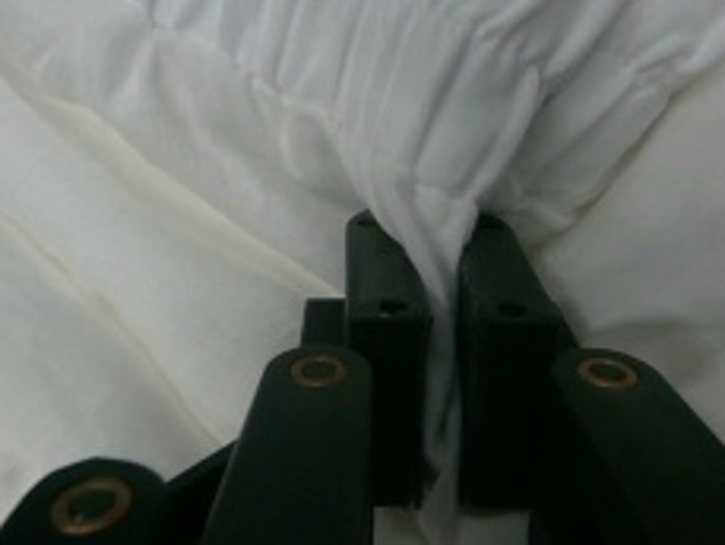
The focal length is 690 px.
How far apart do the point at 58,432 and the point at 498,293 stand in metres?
0.07

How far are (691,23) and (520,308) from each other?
54mm

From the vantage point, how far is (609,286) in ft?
0.34

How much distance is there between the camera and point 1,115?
0.475 feet

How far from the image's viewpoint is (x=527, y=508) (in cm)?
8.2

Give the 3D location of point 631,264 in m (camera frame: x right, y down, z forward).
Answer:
(0.039, -0.001, 0.101)

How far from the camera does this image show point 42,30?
0.14 metres

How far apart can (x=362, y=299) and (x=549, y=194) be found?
3.9 centimetres

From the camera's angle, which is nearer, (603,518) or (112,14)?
(603,518)

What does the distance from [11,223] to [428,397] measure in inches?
3.85

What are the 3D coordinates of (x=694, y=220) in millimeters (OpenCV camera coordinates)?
(48, -8, 99)

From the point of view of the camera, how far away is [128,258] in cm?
12.2

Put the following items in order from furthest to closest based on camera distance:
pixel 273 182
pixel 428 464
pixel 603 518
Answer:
pixel 273 182, pixel 428 464, pixel 603 518

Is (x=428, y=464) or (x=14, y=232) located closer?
(x=428, y=464)

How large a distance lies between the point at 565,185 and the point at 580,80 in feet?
0.05

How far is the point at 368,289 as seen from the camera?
0.09 meters

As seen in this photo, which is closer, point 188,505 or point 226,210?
point 188,505

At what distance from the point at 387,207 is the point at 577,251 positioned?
1.23 inches

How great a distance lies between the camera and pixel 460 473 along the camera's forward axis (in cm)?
8.4

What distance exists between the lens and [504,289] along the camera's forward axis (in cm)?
8.3

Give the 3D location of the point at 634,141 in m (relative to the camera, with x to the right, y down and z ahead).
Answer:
(0.040, -0.019, 0.101)

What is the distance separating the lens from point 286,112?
0.350 feet

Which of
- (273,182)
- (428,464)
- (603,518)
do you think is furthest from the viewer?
(273,182)
